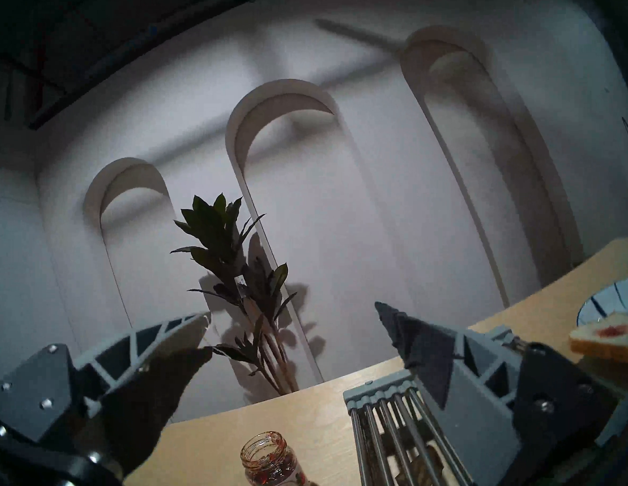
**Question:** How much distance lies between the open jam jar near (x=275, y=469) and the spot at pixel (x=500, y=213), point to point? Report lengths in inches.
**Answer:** 83.1 inches

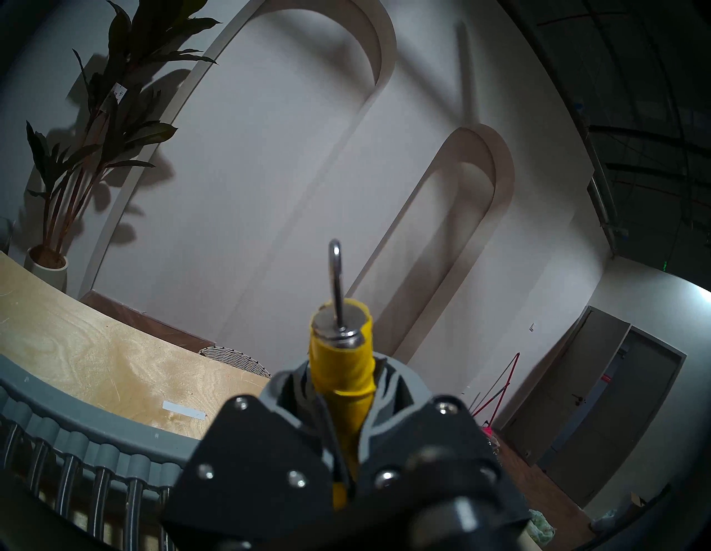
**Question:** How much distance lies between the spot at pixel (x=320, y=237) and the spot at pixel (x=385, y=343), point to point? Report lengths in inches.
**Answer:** 43.7 inches

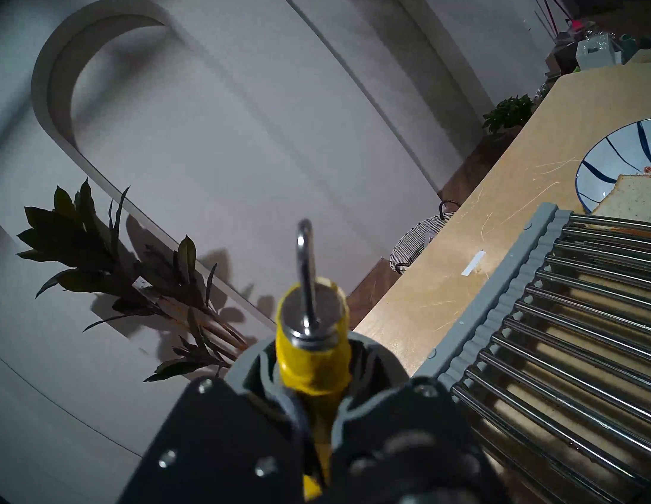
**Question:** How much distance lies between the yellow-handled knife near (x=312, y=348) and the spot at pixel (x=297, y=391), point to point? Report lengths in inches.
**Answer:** 0.7 inches

